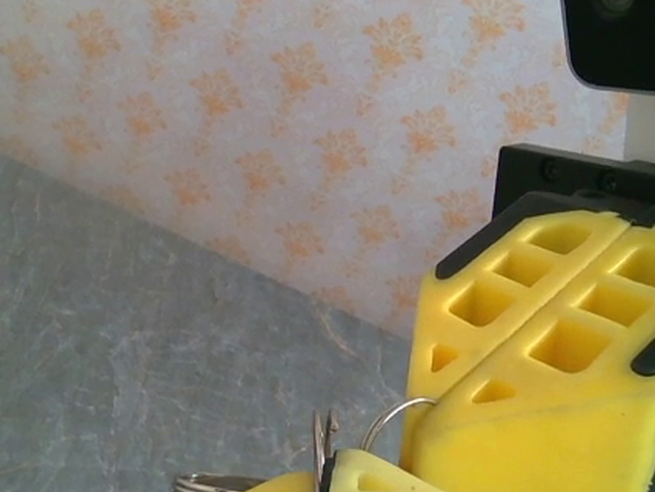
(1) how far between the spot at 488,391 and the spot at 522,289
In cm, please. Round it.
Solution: 2 cm.
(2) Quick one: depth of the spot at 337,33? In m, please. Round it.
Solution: 0.58 m.
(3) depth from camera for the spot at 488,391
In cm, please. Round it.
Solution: 10 cm.
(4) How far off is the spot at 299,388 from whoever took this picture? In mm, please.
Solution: 580 mm.
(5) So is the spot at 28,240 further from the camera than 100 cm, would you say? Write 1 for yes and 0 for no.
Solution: 0
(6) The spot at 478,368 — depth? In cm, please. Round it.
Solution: 10 cm.
